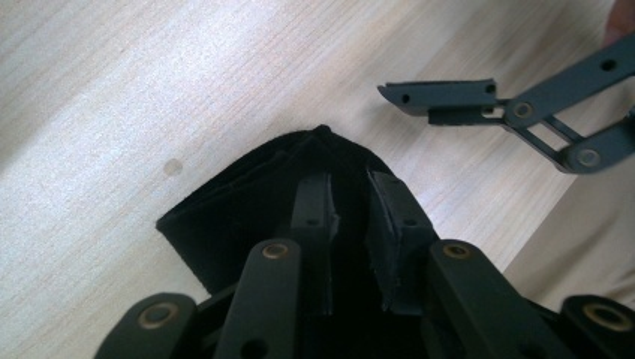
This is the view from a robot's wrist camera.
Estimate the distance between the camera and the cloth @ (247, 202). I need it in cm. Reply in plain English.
It's about 9.4 cm away.
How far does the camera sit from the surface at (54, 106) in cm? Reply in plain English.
About 10.7 cm.
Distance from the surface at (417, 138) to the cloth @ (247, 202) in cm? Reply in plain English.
About 9.1 cm, straight-line.
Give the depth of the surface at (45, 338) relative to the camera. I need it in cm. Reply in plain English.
The depth is 11.2 cm.
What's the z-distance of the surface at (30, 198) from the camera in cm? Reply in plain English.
It's about 10.7 cm away.
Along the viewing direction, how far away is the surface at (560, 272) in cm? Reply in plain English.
Roughly 26.2 cm from the viewpoint.
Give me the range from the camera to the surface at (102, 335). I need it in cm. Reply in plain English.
11.7 cm or so.
